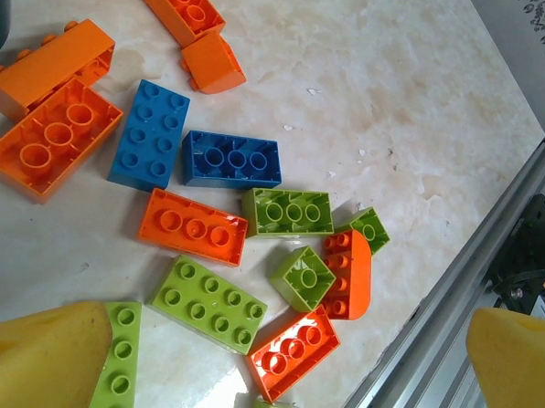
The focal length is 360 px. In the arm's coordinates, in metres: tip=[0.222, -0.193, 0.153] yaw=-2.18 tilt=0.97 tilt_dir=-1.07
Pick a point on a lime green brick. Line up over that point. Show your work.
Lime green brick: at (117, 362)
Spot straight below the gripper: (156, 328)
Gap right in the image ~ -0.020 m
Gap up in the image ~ -0.017 m
Image right, in the arm's axes = (cos(yaw), sin(yaw)) = (cos(-2.18), sin(-2.18)) = (-0.572, -0.820)
Image up, in the arm's axes = (-sin(yaw), cos(yaw)) = (0.820, -0.572)
Move = gap right * image right + gap up * image up = -0.020 * (-0.572, -0.820) + (-0.017) * (0.820, -0.572) = (-0.003, 0.026) m
New position = tip + move = (0.222, -0.193) + (-0.003, 0.026) = (0.219, -0.167) m
Length of the move = sqrt((-0.003)**2 + 0.026**2) = 0.026 m
Already lined up (within 0.02 m)? 0.026 >= 0.02, so no
